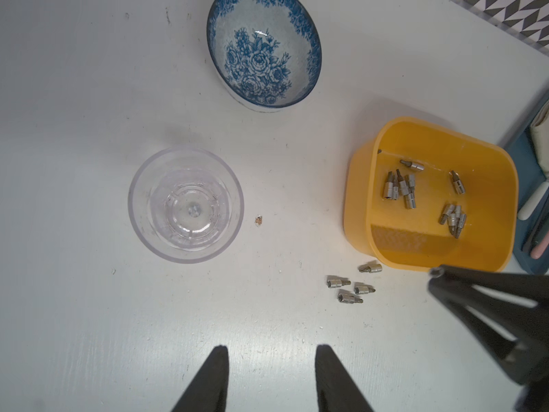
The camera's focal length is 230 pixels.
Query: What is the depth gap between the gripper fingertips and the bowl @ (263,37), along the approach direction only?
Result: roughly 25.9 cm
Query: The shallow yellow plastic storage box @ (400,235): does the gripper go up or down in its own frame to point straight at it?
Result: down
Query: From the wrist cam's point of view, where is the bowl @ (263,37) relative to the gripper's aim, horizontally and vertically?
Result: 1.3 cm right, 13.8 cm up
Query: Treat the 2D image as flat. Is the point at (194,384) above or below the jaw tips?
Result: below
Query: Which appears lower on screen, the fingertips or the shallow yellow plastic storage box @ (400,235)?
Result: the fingertips
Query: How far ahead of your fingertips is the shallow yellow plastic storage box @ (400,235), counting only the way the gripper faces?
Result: roughly 23.1 cm
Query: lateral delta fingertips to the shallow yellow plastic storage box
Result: 22.0 cm right
